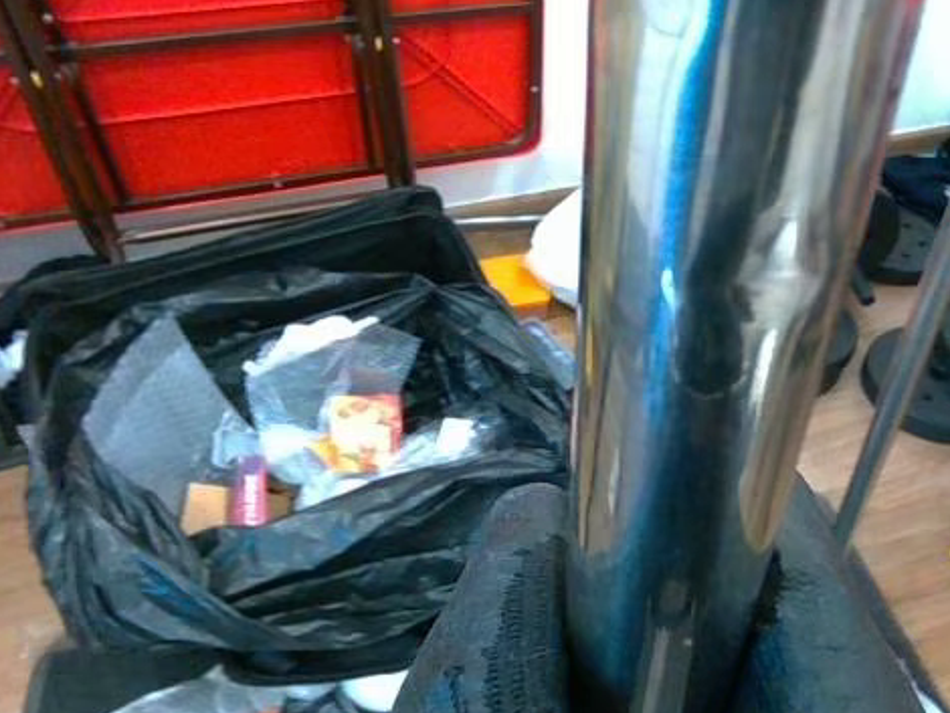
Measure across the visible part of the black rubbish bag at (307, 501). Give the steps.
Real size ≈ 45.6 cm
Opposite edges: (237, 237), (353, 672)
Apparent size = √((353 − 237)² + (672 − 237)²) = 450 px
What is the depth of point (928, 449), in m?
1.085
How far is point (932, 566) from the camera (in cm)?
95.9
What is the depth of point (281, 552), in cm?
69.4
